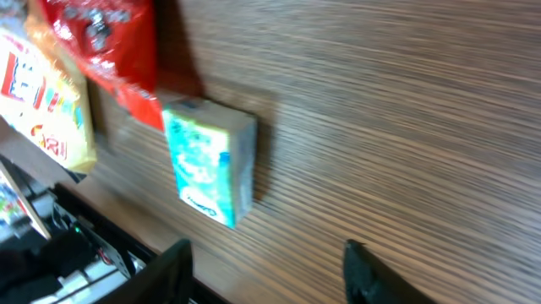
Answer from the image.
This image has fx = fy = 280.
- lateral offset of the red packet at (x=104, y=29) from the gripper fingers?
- left by 87 millimeters
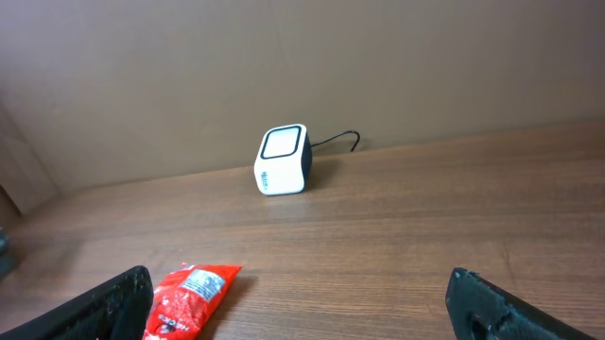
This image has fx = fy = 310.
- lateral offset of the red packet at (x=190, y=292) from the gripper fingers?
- left by 118 millimeters
